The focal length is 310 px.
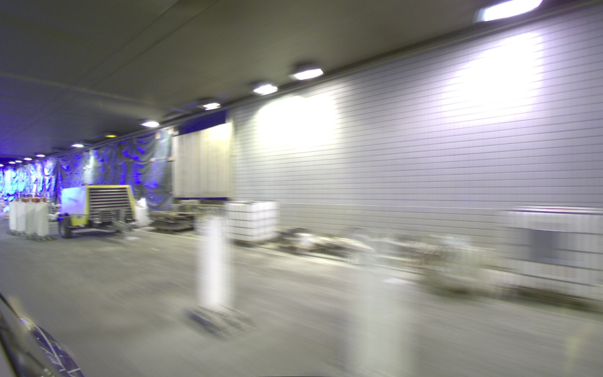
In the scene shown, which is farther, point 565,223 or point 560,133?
point 560,133

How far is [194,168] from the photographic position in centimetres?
1215

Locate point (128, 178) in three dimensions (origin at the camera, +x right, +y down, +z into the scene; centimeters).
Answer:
(-853, -44, 1586)

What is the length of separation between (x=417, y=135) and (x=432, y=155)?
0.53m

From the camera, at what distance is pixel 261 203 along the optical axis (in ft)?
27.8

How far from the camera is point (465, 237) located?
5798 mm

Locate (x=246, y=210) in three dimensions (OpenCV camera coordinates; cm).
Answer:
(-133, 57, 825)

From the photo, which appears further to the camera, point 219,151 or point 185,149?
point 185,149

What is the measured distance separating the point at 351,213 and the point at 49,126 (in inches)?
566

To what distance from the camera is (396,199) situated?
6.92 meters

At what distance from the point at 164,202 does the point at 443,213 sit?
11383 mm

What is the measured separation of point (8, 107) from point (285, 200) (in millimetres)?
10317

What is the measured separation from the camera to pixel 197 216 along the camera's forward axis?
38.0 feet

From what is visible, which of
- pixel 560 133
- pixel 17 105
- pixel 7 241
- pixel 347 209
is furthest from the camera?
pixel 17 105

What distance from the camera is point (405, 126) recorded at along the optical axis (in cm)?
678

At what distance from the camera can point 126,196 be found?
420 inches

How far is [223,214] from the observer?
10863mm

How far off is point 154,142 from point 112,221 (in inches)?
210

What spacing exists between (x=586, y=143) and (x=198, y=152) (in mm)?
10932

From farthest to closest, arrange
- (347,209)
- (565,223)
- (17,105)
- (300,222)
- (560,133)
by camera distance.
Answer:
(17,105) > (300,222) > (347,209) > (560,133) > (565,223)

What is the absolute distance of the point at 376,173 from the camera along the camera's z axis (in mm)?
7220

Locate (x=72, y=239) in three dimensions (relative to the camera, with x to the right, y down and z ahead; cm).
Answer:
(-722, 162, 1008)

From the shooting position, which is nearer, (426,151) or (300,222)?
(426,151)
